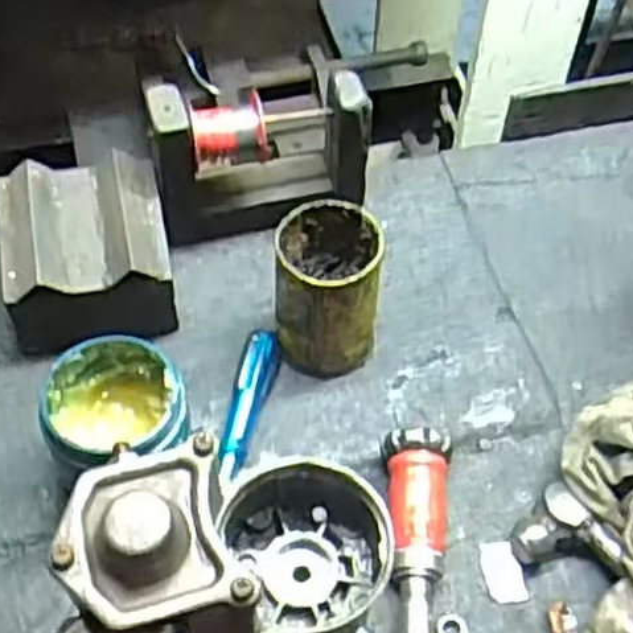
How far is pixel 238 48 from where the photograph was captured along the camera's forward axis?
2626mm

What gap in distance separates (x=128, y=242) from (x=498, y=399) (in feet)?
0.986

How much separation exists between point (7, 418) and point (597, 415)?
1.409 ft

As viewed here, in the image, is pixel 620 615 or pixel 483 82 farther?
pixel 483 82

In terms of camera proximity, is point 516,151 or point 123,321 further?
point 516,151

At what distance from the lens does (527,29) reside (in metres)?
0.931

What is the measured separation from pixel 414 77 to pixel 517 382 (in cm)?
71.8

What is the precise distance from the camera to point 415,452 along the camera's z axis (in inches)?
24.54

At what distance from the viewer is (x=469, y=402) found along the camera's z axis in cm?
69.3

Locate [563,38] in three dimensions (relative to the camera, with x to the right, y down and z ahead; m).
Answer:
(0.253, -0.283, 0.953)

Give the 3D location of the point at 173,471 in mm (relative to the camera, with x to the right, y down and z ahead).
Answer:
(-56, 61, 354)

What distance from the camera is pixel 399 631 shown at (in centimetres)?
57.4

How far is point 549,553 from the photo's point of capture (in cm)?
60.1

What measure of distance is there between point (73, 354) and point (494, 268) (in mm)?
370

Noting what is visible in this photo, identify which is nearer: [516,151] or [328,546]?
[328,546]

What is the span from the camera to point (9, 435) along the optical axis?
26.20 inches

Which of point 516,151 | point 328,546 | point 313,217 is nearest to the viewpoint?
point 328,546

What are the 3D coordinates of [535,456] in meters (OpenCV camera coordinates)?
(0.162, 0.104, 0.670)

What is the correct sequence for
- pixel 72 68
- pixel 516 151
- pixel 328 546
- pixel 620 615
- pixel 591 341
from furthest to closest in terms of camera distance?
1. pixel 72 68
2. pixel 516 151
3. pixel 591 341
4. pixel 620 615
5. pixel 328 546

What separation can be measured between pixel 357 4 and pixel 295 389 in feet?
3.795

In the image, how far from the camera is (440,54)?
129.6cm

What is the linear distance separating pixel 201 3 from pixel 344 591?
246.6cm

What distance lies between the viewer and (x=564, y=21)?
93.7 cm
